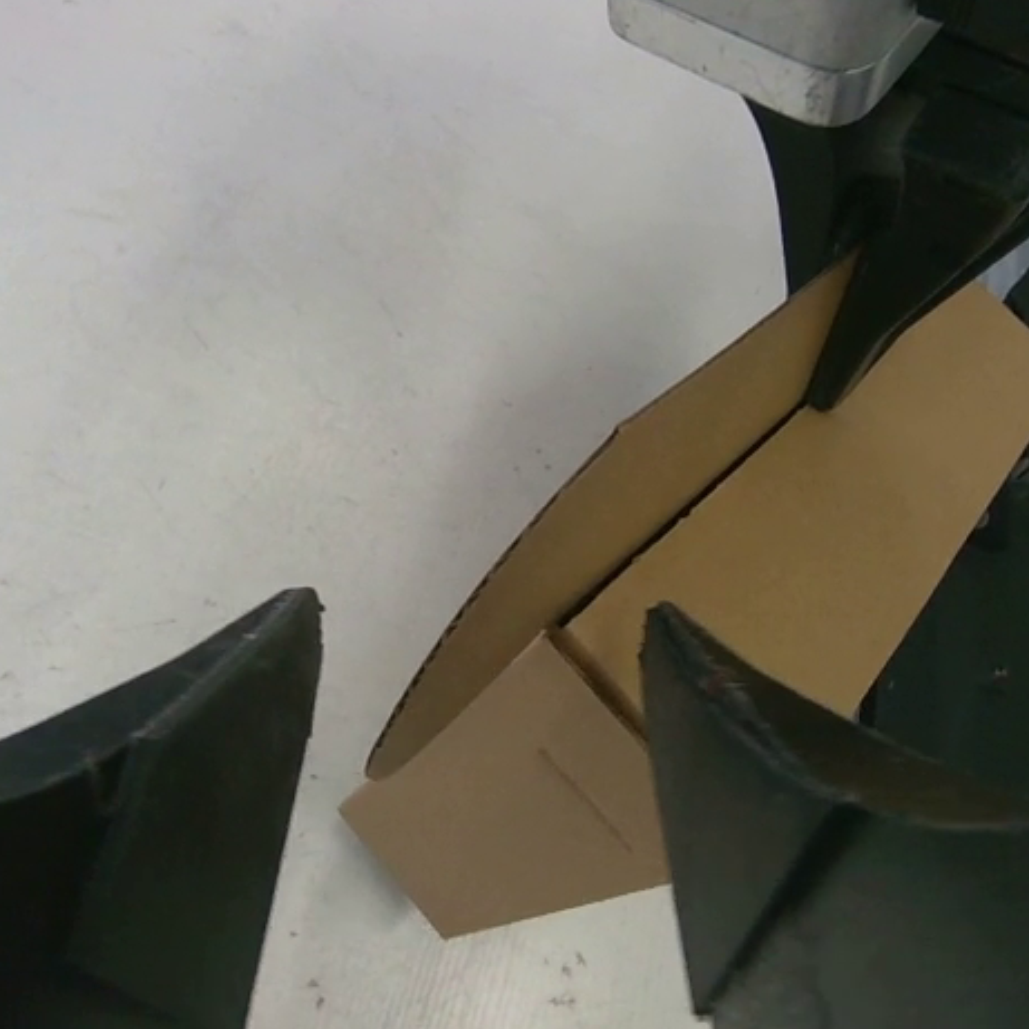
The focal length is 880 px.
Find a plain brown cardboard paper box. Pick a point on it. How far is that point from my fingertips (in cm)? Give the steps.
Where the fingertips would meet: at (476, 618), depth ≈ 14.9 cm
Plain brown cardboard paper box: at (503, 802), depth ≈ 21.6 cm
Ahead = object depth - fingertip depth = 21.6 - 14.9 = 6.7 cm
Right of the fingertips ≈ 0.4 cm
Down from the fingertips ≈ 5.3 cm
Distance = √(ahead² + right² + down²) = √(6.7² + 0.4² + 5.3²) = 8.6 cm
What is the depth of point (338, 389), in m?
0.436
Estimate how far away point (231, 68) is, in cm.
49.7
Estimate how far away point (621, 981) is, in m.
0.367
